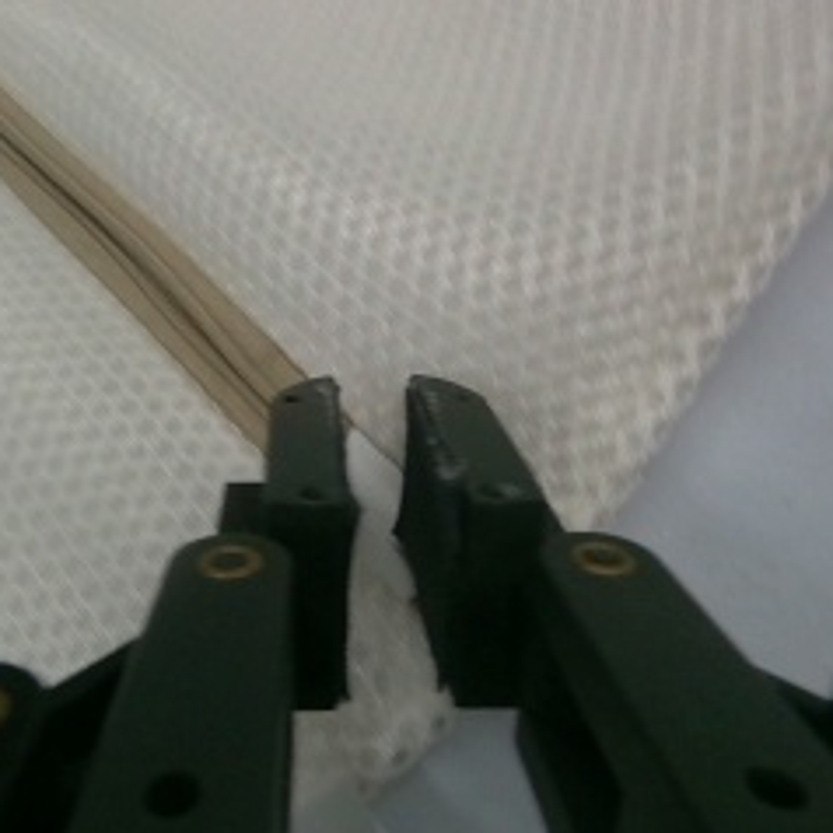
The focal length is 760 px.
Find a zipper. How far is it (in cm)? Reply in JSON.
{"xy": [229, 355], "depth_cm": 11.5}
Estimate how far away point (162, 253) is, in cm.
13.2
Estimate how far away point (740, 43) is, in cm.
11.4
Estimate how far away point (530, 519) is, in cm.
7.2
